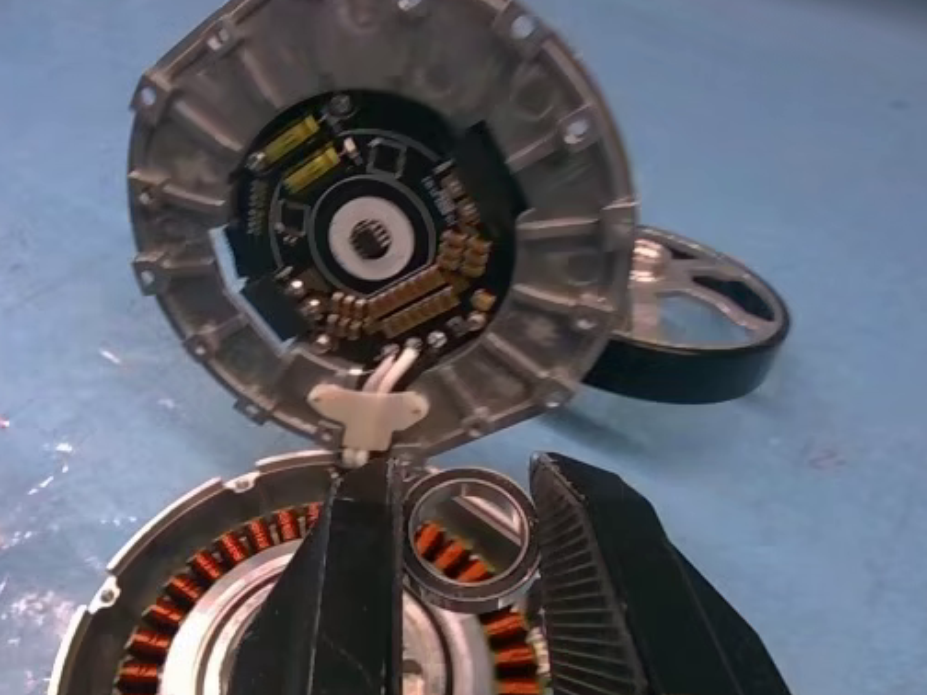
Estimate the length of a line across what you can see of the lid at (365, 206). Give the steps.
Real size ≈ 9.2 cm
Edges: (131, 206), (635, 206)
Apparent size = 635 − 131 = 504 px
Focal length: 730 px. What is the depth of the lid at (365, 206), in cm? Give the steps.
Distance = focal length × real size / apparent size = 730 × 9.2 / 504 = 13.3 cm
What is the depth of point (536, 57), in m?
0.112
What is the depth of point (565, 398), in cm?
13.9
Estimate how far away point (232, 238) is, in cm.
14.3
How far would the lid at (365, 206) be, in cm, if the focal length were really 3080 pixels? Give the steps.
Distance = focal length × real size / apparent size = 3080 × 9.2 / 504 = 56.2 cm
